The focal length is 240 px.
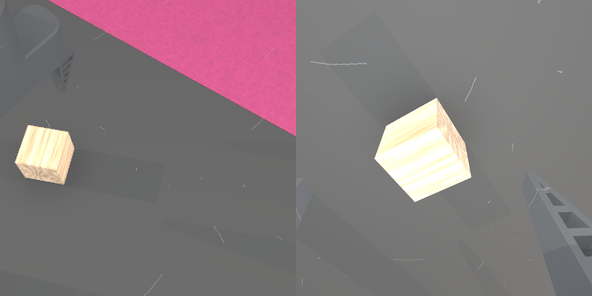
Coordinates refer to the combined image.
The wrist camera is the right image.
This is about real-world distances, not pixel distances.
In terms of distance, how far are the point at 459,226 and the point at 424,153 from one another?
5.43 inches

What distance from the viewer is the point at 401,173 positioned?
150 millimetres

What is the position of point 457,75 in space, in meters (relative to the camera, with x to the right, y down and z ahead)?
(0.009, -0.049, 0.161)

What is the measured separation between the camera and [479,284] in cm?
31.9

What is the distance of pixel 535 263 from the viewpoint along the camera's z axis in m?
0.29

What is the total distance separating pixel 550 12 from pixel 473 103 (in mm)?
71

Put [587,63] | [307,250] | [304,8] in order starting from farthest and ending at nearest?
[307,250]
[587,63]
[304,8]

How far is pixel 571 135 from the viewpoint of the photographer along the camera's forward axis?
19.0 centimetres

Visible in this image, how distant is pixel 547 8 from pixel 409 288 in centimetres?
34.5

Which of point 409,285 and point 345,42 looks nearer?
point 345,42

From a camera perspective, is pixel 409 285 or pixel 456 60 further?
pixel 409 285

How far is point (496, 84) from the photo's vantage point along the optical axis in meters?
0.17

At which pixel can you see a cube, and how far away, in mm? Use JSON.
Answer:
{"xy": [423, 151], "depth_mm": 141}

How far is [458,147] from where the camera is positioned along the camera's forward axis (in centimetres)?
16.1

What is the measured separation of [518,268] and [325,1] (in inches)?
12.94

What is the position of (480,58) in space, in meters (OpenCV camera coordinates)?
(0.024, -0.058, 0.155)

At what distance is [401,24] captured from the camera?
0.14m

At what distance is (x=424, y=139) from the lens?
0.14 m
